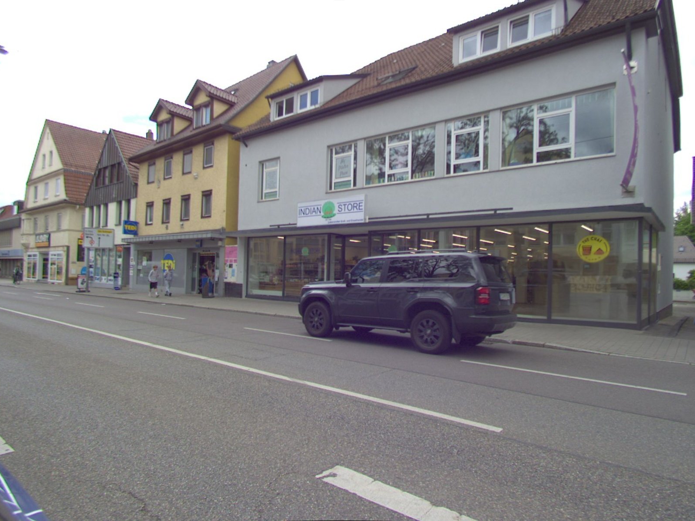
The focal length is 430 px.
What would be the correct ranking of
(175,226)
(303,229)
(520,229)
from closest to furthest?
1. (520,229)
2. (303,229)
3. (175,226)

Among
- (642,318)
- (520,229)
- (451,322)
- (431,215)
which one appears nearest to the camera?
(451,322)

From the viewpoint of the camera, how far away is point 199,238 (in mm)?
22696

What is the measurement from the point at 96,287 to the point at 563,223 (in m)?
32.9

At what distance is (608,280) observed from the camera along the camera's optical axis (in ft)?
38.7

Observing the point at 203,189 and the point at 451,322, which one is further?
the point at 203,189

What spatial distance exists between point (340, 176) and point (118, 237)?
2065cm

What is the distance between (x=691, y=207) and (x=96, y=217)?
48.1 metres

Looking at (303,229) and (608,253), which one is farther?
(303,229)

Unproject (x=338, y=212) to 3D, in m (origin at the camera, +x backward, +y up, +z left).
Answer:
(-16.38, 1.76, 0.36)

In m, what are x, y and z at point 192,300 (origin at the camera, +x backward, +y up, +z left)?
(-21.83, -1.97, 7.83)

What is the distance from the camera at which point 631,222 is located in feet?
38.3

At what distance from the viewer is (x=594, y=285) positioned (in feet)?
39.6

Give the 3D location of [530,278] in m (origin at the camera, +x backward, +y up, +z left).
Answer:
(-7.10, -0.29, -2.98)

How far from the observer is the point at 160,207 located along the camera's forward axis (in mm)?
27292

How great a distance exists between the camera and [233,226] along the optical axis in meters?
23.1

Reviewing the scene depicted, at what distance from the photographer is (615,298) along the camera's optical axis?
11.7 metres

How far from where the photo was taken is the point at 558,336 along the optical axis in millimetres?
6825

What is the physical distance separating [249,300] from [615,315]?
50.1ft

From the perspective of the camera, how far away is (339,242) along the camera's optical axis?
21316mm

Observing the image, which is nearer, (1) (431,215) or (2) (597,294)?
(2) (597,294)

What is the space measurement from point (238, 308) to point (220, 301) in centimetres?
413

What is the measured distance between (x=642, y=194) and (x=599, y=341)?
412 cm
